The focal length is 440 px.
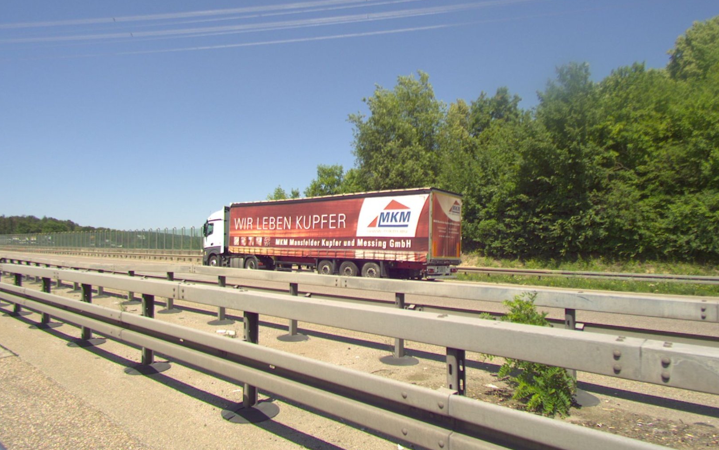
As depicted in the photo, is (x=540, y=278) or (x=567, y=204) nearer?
(x=540, y=278)

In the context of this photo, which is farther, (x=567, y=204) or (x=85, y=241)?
(x=85, y=241)

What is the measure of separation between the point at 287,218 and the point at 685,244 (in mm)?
19517

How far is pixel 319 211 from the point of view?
69.2 feet

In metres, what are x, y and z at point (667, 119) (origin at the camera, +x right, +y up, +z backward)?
(17.16, 5.69, -25.34)

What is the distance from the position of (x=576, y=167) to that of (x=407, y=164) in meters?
10.1

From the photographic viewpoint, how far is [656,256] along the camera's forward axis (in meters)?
23.2

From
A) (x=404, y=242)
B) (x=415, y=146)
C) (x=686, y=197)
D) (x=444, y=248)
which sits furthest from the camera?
(x=415, y=146)

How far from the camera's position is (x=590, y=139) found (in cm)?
2479

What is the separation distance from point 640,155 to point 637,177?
1.15 m

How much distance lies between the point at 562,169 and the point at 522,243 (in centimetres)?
487

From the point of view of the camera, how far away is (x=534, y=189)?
2653cm

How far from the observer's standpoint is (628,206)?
23453 millimetres

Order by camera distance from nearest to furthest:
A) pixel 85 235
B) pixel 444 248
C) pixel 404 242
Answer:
1. pixel 444 248
2. pixel 404 242
3. pixel 85 235

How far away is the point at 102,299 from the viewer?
11.4 m

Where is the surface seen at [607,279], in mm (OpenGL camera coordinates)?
(11201, -2417, -20299)

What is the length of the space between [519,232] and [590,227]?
12.5 ft

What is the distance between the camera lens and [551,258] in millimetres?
26130

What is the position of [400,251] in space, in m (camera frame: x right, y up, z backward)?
(1.66, -1.06, -18.02)

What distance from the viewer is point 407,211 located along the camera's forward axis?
1783 centimetres

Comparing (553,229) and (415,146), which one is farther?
(415,146)

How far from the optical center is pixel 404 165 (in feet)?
97.8

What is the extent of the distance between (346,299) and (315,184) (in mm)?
25399
